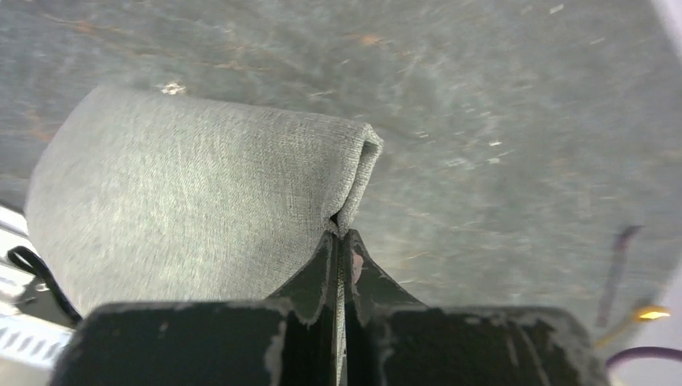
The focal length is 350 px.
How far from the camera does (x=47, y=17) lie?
0.942ft

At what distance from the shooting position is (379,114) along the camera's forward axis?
413 millimetres

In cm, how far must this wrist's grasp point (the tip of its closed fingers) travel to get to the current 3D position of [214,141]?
9.0

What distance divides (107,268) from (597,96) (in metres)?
0.663

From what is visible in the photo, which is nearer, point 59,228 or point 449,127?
point 59,228

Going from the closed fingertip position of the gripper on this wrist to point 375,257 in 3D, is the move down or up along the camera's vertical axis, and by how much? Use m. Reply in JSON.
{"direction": "down", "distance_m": 0.064}

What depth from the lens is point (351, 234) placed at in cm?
13.6

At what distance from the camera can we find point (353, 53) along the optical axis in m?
0.386

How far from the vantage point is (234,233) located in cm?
17.8

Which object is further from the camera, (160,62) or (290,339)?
(160,62)

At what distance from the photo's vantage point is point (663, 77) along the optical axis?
58.7 cm

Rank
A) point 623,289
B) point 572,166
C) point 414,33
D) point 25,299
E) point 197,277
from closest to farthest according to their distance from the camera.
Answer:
1. point 197,277
2. point 25,299
3. point 414,33
4. point 572,166
5. point 623,289

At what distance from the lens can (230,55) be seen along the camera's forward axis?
1.123 ft

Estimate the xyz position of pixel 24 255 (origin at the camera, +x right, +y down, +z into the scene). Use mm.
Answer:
(-293, 56, 313)

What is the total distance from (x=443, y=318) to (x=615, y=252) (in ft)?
2.601

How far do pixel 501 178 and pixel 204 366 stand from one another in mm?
530

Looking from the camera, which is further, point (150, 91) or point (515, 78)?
point (515, 78)

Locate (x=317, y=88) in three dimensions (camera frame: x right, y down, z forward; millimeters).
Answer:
(-32, -116, 380)

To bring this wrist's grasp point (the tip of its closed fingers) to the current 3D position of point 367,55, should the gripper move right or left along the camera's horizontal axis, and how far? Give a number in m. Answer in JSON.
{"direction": "right", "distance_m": 0.025}

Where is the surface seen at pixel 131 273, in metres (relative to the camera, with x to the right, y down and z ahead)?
(-0.126, 0.047, 0.202)

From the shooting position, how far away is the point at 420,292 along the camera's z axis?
1.617 ft

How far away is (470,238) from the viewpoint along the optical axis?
50.5 cm

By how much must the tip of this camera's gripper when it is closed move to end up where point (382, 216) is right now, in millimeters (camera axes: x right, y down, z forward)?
(48, 10, 295)

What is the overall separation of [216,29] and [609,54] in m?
0.567

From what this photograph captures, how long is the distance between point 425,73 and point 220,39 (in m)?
0.235

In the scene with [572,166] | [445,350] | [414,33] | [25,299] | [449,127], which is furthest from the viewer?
[572,166]

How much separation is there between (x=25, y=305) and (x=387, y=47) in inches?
17.49
